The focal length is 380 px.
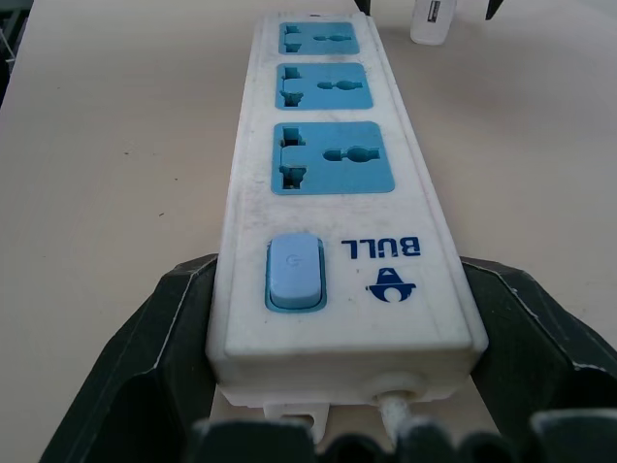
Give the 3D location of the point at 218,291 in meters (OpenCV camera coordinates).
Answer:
(-0.018, 0.012, 0.078)

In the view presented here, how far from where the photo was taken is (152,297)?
0.229ft

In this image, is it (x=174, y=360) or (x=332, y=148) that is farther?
(x=332, y=148)

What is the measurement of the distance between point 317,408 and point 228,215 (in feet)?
0.161

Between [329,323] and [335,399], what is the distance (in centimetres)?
2.1

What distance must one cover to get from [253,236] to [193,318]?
24 mm

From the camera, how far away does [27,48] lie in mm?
219

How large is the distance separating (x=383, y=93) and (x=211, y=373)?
0.103 m

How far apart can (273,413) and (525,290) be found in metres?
0.058

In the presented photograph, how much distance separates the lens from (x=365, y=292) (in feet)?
0.252

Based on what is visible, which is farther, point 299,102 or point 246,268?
point 299,102

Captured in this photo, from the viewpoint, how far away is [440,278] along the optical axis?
0.261 feet

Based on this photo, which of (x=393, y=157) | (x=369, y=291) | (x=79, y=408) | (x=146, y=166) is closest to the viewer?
(x=79, y=408)

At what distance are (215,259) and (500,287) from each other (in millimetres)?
59

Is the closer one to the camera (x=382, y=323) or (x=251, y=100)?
(x=382, y=323)

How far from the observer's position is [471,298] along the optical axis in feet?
0.255

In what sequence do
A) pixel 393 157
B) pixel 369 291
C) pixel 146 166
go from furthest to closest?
pixel 146 166 → pixel 393 157 → pixel 369 291

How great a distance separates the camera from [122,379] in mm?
57

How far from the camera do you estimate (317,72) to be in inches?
5.38

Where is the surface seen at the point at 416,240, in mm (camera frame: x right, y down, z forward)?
(24, 2, 86)

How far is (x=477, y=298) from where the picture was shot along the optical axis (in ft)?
0.261

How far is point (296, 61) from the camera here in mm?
146

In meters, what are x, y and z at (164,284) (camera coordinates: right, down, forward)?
(-0.028, 0.010, 0.073)
